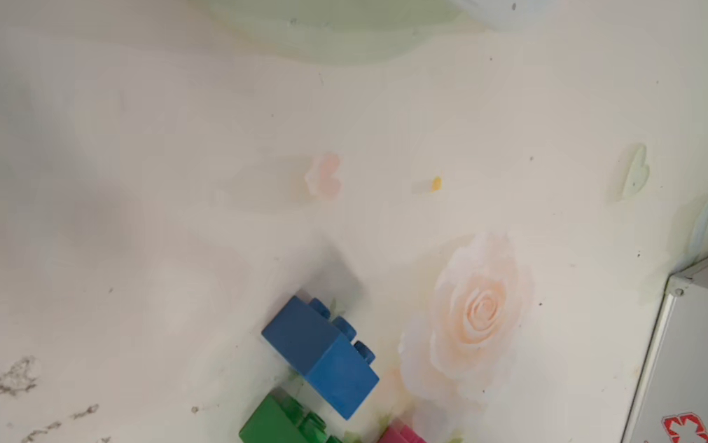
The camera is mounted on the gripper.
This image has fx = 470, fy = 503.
How far back from the lens is pixel column 418, row 64? Round it. Write numbers in words. eight inches
Which is the closer of the two, pixel column 129, row 102 or pixel column 624, row 365? pixel column 129, row 102
Depth to pixel column 99, row 64, please. Round it. Write numbers in words. five inches
Distance from camera: which is greater, pixel column 671, row 366 or pixel column 534, row 307? pixel column 671, row 366
Tell me the distance between the camera and pixel column 2, row 6. Round it. Write numbers in words. four inches
